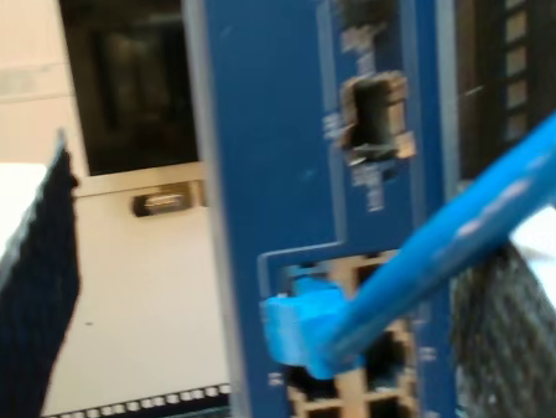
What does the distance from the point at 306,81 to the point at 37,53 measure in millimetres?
3016

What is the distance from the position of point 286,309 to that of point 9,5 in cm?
312.8

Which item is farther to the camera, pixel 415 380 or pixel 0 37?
pixel 0 37

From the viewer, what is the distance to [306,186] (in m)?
0.15

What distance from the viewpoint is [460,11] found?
134 mm

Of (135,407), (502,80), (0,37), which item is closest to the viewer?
(502,80)

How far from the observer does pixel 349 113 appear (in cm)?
14.3

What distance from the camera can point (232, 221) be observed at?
0.15 metres

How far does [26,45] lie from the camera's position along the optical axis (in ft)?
9.69

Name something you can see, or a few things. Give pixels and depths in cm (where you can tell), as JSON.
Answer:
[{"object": "blue switch", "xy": [254, 104], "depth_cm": 14.1}, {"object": "blue cable", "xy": [525, 155]}]

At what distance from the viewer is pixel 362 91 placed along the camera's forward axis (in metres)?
0.14

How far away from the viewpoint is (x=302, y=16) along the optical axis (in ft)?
0.45

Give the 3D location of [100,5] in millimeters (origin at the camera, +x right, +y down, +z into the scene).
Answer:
(-630, -723, 2712)

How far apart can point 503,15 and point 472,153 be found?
25 mm

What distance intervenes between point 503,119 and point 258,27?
48mm

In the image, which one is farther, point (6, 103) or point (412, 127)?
point (6, 103)

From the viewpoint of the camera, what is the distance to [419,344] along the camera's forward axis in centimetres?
15.1

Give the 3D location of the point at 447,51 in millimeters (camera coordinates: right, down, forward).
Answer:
(31, -29, 138)
